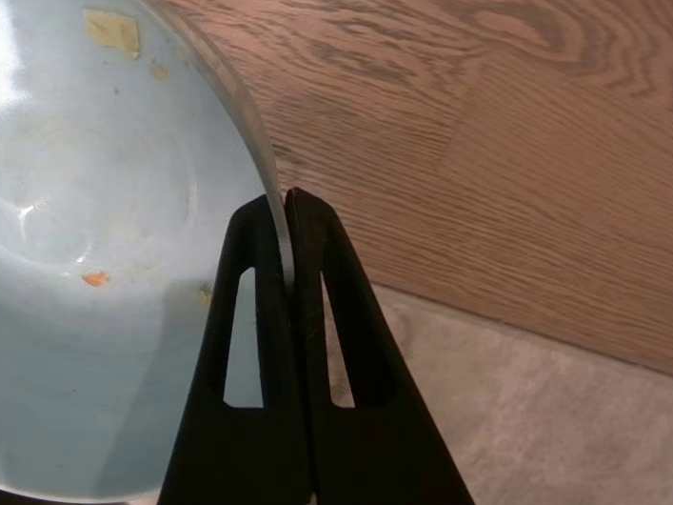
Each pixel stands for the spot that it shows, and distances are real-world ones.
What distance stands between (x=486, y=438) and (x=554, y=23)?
494mm

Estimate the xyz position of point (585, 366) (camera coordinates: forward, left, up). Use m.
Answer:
(0.777, -0.286, -0.133)

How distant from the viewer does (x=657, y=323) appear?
0.764m

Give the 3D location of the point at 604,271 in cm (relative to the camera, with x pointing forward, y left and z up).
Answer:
(72.2, -28.6, -2.0)

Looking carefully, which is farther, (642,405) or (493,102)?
(642,405)

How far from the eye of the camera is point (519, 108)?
62.2cm

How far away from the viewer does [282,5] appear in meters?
0.557

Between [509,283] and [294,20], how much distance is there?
36.8cm

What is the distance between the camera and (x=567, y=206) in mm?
680

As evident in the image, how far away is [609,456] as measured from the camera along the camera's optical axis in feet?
2.770

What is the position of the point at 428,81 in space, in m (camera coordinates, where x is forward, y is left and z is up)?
(0.602, -0.084, 0.163)

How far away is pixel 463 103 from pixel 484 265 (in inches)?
7.24

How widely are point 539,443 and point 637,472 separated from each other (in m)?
0.144

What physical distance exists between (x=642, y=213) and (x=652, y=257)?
58 millimetres

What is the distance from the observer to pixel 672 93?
0.640m

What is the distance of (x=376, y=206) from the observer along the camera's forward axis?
0.651 metres

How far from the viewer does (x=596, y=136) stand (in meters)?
0.648

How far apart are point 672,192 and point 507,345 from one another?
23.2 cm

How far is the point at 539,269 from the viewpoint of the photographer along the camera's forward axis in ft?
2.330

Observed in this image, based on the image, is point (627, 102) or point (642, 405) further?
point (642, 405)

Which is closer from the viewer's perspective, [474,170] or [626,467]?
[474,170]
